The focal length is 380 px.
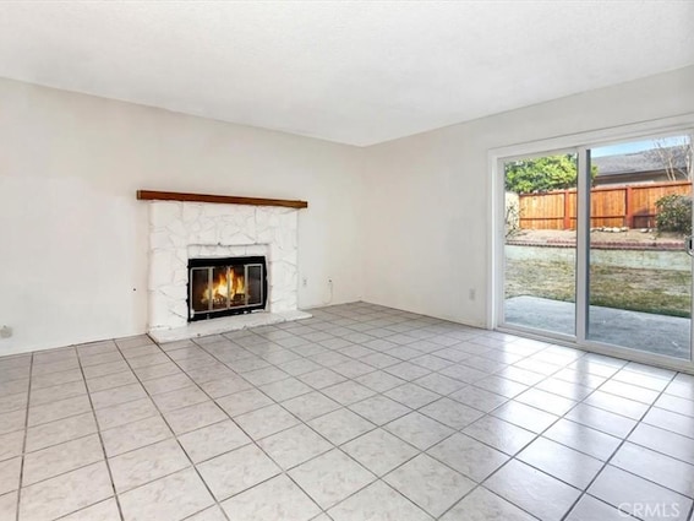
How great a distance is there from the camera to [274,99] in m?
3.73

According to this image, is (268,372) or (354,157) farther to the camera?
(354,157)

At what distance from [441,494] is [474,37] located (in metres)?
2.65

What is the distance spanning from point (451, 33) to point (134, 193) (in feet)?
10.8

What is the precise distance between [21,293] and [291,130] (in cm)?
328

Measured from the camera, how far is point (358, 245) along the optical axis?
5.84 m

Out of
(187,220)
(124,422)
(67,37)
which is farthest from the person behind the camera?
(187,220)

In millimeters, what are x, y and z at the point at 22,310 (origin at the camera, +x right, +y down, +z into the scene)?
(-2856, 442, 3369)

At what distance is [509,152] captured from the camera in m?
3.97

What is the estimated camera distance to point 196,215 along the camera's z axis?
424 cm

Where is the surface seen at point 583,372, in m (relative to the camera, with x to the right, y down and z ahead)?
(1.87, 0.88, 2.97)

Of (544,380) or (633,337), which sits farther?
(633,337)

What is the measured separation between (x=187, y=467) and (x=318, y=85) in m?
3.00

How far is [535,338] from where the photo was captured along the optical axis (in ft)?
12.6

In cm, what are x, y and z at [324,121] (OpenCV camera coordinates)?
(-26, -163, 448)

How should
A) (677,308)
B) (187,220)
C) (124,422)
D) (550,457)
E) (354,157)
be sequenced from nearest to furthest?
(550,457) < (124,422) < (677,308) < (187,220) < (354,157)

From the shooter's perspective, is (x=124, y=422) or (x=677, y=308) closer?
(x=124, y=422)

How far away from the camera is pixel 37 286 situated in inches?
135

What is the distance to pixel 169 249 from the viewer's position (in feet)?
13.3

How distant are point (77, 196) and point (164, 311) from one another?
1369 mm

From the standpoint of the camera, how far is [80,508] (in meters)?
1.50

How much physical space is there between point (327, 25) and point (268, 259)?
9.94 feet

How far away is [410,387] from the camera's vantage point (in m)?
2.66
